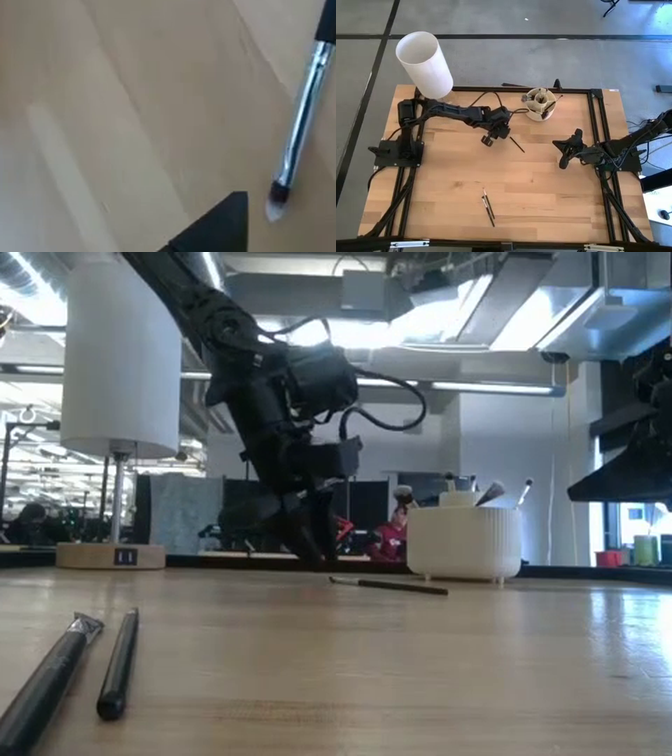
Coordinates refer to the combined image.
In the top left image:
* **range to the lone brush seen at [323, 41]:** 0.120 m.
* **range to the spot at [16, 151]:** 0.190 m.
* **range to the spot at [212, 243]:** 0.075 m.
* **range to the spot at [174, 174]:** 0.148 m.
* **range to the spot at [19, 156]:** 0.190 m.
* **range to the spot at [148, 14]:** 0.152 m.
